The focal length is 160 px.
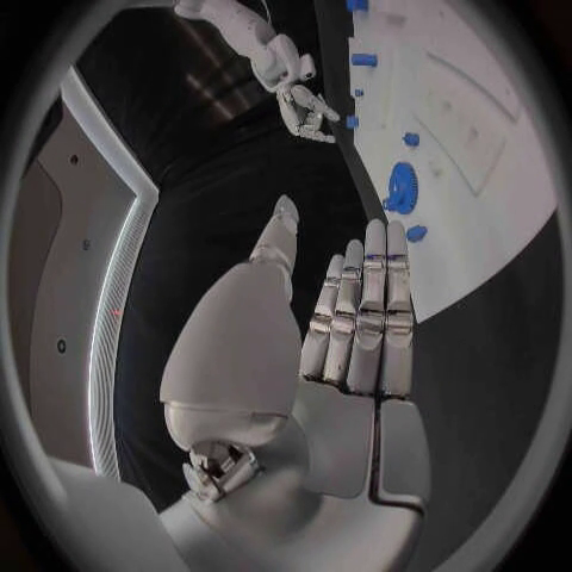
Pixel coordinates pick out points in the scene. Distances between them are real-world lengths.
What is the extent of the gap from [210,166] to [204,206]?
41.2cm

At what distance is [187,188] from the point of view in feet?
4.384

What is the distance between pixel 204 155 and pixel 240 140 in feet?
1.346

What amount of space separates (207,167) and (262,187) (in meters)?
0.674

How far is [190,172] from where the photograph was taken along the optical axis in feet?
4.508

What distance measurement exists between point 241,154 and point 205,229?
716 millimetres

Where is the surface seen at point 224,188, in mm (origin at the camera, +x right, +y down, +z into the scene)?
(-579, -714, 1309)

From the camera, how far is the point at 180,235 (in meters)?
1.251

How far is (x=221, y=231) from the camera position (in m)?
1.246

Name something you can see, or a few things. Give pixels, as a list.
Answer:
- gear (403, 186)
- board (501, 179)

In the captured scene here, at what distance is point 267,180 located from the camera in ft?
4.261

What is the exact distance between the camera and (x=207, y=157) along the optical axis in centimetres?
139.6

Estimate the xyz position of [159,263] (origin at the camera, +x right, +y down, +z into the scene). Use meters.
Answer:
(-1.191, -0.168, 1.207)

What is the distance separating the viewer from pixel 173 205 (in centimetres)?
131.1

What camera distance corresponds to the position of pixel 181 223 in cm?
127.1
